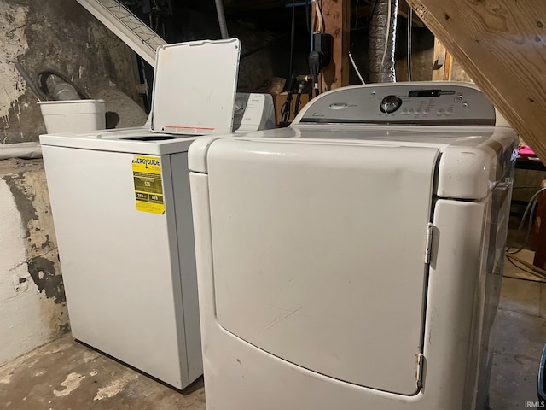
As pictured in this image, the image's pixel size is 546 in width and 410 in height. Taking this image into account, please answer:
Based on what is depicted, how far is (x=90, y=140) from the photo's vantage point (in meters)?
1.43

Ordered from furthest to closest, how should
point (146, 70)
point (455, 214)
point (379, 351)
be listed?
point (146, 70), point (379, 351), point (455, 214)

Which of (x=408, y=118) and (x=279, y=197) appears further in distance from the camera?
(x=408, y=118)

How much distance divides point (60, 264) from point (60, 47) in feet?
3.88

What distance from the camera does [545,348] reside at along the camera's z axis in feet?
3.67

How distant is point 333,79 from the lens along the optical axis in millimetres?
1909

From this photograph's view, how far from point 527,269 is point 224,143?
2.47 meters

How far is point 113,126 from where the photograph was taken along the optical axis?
7.19ft

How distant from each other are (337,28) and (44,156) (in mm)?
1377

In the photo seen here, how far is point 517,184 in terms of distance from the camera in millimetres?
3549

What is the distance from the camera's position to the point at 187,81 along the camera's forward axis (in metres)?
1.70

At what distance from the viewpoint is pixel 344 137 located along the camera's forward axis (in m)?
0.98

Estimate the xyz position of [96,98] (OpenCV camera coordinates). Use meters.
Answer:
(-1.01, -0.61, 2.33)

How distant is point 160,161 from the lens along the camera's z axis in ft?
4.23

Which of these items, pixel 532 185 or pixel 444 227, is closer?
pixel 444 227

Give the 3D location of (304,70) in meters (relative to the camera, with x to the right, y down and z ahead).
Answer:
(0.33, -1.39, 4.17)

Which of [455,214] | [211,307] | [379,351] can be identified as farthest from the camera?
[211,307]

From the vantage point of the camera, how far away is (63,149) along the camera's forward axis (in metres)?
1.55

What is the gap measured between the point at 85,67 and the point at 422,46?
11.6 feet

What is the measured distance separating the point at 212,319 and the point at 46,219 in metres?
1.18

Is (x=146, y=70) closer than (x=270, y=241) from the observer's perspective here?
No

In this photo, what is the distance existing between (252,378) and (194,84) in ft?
3.89

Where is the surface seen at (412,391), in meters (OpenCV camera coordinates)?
(0.27, 0.36, 0.78)
